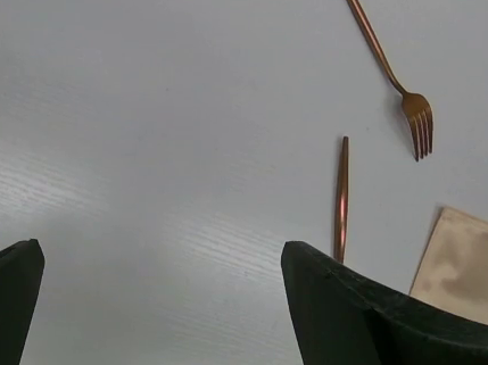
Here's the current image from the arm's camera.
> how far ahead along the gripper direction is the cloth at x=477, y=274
That'd be 12.6 cm.
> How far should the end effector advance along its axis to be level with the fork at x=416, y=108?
Looks like 22.4 cm.
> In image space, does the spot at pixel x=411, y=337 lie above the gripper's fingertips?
No.
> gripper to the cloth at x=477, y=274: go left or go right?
Confirmed: right.
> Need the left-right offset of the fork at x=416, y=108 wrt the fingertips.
Roughly 21.6 cm to the right.
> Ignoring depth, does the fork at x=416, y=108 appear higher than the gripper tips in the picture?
Yes.
